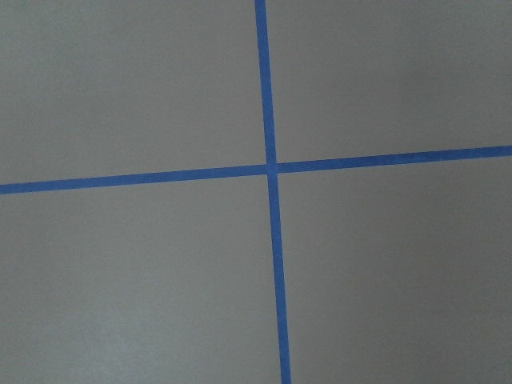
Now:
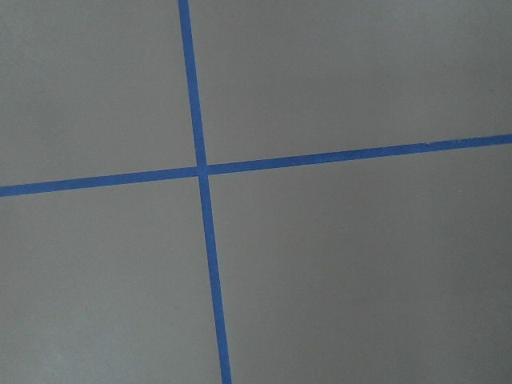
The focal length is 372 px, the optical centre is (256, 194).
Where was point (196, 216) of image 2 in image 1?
[263, 215]
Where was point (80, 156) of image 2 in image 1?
[150, 150]
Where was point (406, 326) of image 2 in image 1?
[483, 344]
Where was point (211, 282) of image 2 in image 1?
[276, 283]
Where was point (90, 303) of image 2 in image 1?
[155, 296]
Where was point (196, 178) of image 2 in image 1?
[265, 176]
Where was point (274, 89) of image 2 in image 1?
[352, 84]
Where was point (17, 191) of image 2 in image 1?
[89, 183]
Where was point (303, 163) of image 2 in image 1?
[379, 164]
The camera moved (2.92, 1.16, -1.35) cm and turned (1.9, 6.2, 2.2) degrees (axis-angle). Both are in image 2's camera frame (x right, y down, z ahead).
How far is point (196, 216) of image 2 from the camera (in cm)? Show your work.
Match in image 1: (263, 215)
Lens distortion: small
With the camera's turn undone = (263, 215) rotated by (-1.9, -6.2, -2.2) degrees = (224, 228)
Shift in x = 224 − 196 = 28 px
Pixels from centre = 224 − 256 = -32 px
Depth = (focal length × move right − pixels from centre × move ahead) ÷ shift = (372 × 2.92 − (-32) × (-1.35)) ÷ 28 = (1086.24 − 43.2) ÷ 28 = 1043.04 ÷ 28 = 37.3 cm
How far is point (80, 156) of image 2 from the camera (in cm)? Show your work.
Match in image 1: (150, 150)
Lens distortion: small
With the camera's turn undone = (150, 150) rotated by (-1.9, -6.2, -2.2) degrees = (104, 166)
Shift in x = 104 − 80 = 24 px
Pixels from centre = 104 − 256 = -152 px
Depth = (focal length × move right − pixels from centre × move ahead) ÷ shift = (372 × 2.92 − (-152) × (-1.35)) ÷ 24 = (1086.24 − 205.2) ÷ 24 = 881.04 ÷ 24 = 36.7 cm
